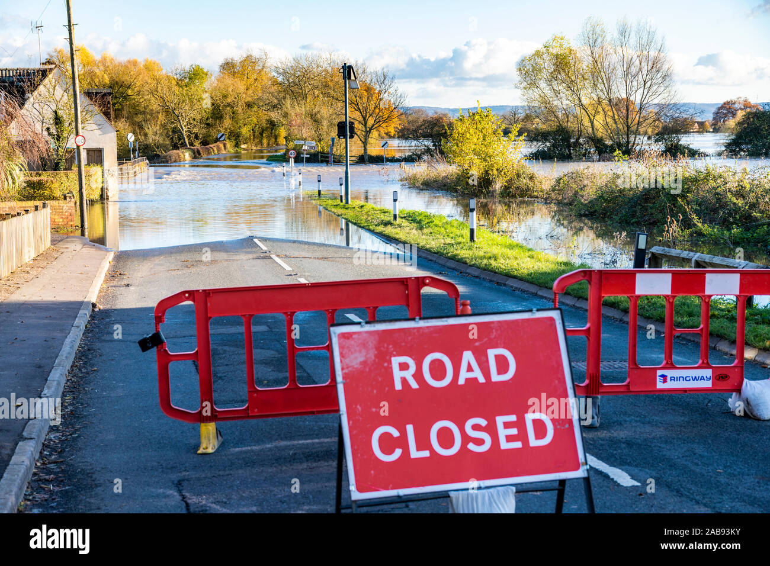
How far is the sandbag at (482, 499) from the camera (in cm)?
403.5
